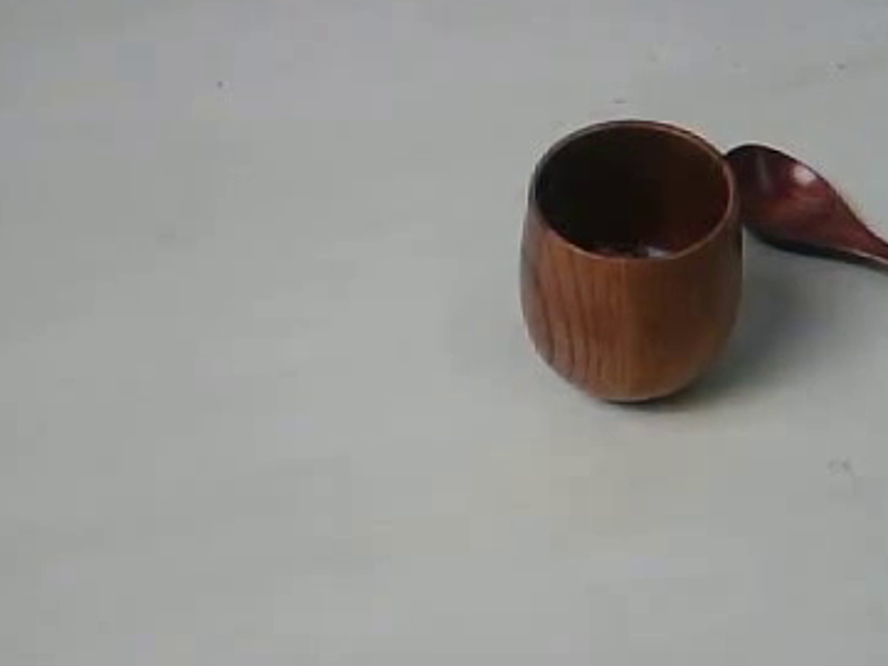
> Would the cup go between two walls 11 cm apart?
yes
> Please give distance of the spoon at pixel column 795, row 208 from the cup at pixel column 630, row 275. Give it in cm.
13 cm
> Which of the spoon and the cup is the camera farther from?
the spoon
